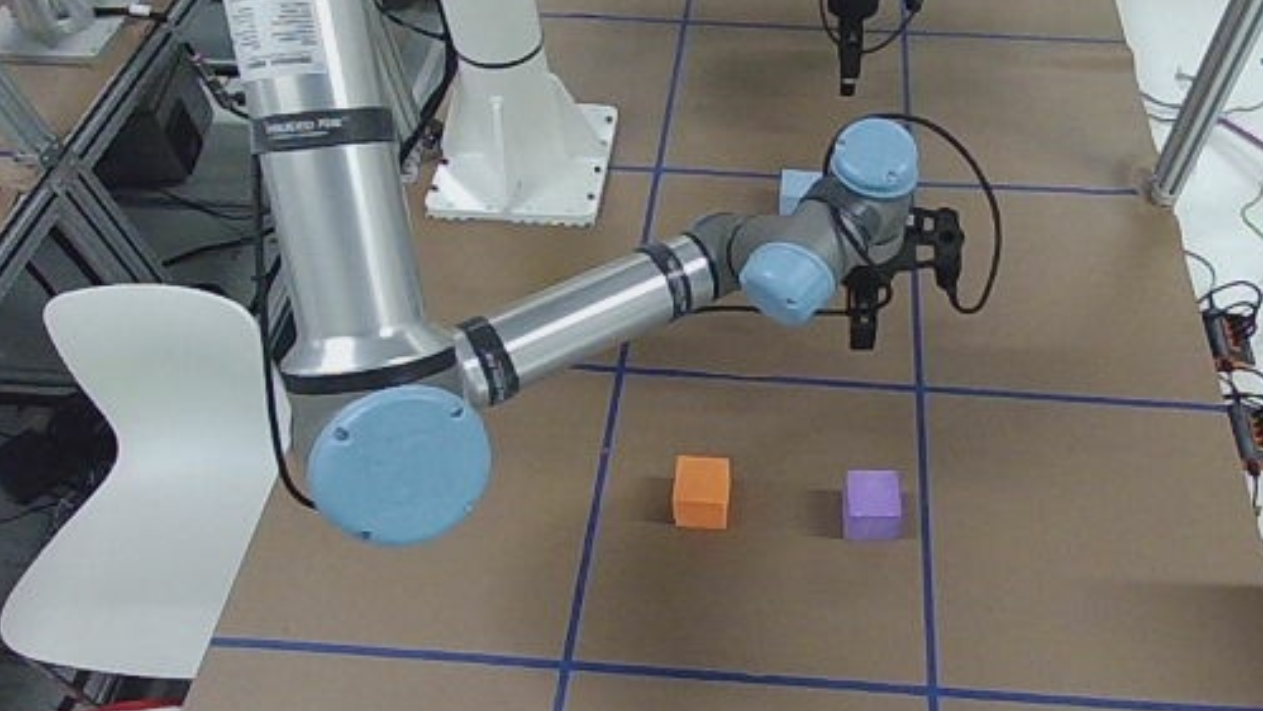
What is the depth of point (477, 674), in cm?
101.4
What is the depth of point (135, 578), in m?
1.496
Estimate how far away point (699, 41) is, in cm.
167.9
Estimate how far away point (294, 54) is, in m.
0.569
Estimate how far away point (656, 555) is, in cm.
109.2
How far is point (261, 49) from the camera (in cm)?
56.9
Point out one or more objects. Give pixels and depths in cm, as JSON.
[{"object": "white pedestal column", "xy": [515, 140], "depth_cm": 136.4}]
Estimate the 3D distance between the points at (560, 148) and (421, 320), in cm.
86.2
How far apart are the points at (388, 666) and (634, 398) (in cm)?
43.3
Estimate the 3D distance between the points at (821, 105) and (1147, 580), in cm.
92.4
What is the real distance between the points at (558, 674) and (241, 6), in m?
0.707
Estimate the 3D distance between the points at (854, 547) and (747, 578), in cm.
13.0
